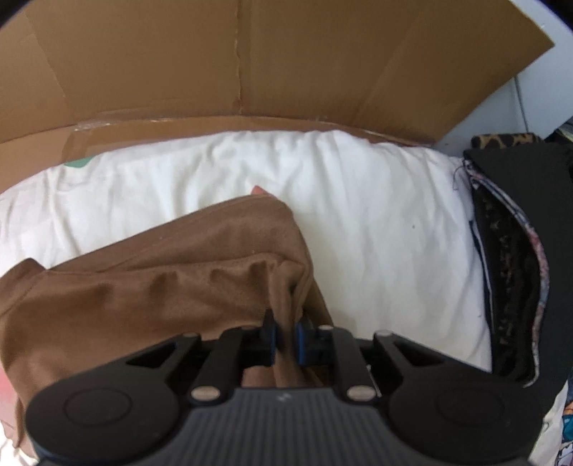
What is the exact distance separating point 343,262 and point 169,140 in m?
0.216

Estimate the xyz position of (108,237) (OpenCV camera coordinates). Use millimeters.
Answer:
(-164, -12, 199)

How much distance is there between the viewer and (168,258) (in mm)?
178

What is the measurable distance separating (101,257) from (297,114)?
0.259 meters

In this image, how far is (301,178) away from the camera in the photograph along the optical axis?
0.240 meters

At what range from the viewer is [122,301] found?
0.517 feet

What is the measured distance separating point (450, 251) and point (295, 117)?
0.236 metres

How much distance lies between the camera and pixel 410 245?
238mm

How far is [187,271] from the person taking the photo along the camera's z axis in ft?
0.564

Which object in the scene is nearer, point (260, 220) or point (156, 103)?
point (260, 220)

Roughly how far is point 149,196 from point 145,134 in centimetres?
9.5

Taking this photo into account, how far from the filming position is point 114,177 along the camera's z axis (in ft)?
0.704

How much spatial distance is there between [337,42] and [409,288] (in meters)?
0.242

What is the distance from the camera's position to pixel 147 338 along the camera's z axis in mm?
160

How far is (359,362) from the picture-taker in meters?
0.078

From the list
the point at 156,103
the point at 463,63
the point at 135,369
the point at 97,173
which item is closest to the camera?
the point at 135,369

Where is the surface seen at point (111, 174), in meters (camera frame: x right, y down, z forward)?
(-0.179, -0.078, 0.215)

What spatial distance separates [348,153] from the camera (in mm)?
247

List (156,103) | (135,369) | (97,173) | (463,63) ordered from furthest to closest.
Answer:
(156,103) → (97,173) → (463,63) → (135,369)

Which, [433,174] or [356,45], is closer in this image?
[356,45]

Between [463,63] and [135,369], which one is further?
[463,63]

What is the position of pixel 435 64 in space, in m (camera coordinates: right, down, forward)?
(0.143, -0.178, 0.171)

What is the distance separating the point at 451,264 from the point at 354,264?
117 millimetres
